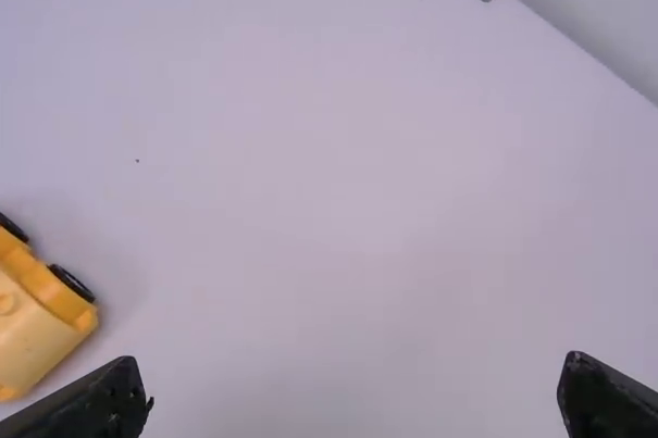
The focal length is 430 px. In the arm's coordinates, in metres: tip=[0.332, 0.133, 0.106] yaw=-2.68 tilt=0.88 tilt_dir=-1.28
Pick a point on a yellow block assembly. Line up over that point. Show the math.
Yellow block assembly: at (47, 309)
Going straight down, the gripper lands at: (298, 396)
Offset right in the picture ≈ -0.116 m
Offset up in the picture ≈ 0.036 m
Picture right, in the arm's axes = (cos(yaw), sin(yaw)) = (cos(-2.68), sin(-2.68)) = (-0.895, -0.445)
Picture up, in the arm's axes = (-sin(yaw), cos(yaw)) = (0.445, -0.895)
Move = offset right × picture right + offset up × picture up = -0.116 × (-0.895, -0.445) + 0.036 × (0.445, -0.895) = (0.120, 0.019) m
New position = tip + move = (0.332, 0.133) + (0.120, 0.019) = (0.452, 0.152) m
Length of the move = √(0.120² + 0.019²) = 0.121 m
Lined up already (within 0.02 m)? 0.121 ≥ 0.02, so no
